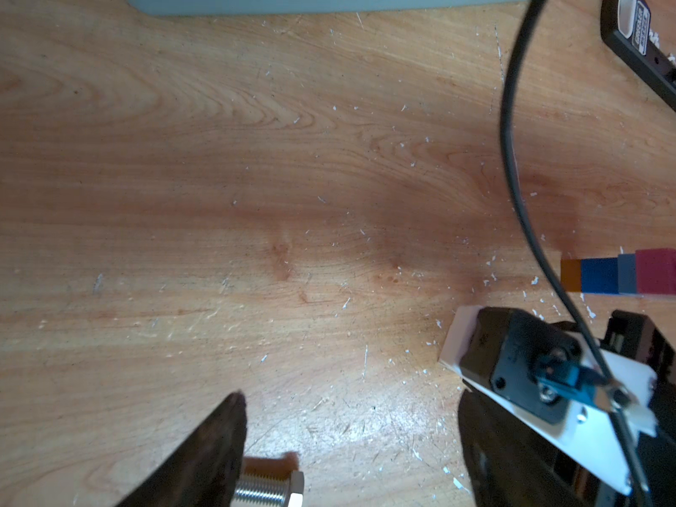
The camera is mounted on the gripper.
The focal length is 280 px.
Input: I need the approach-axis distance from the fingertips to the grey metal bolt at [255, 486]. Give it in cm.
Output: about 3.0 centimetres
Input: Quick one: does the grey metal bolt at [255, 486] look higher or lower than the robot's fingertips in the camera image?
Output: lower
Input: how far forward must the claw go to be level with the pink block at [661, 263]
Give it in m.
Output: about 0.118 metres
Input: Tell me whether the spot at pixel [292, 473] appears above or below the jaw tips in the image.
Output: below
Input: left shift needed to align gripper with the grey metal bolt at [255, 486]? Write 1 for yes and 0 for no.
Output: 1
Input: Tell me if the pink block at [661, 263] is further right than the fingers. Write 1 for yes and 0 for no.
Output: 1
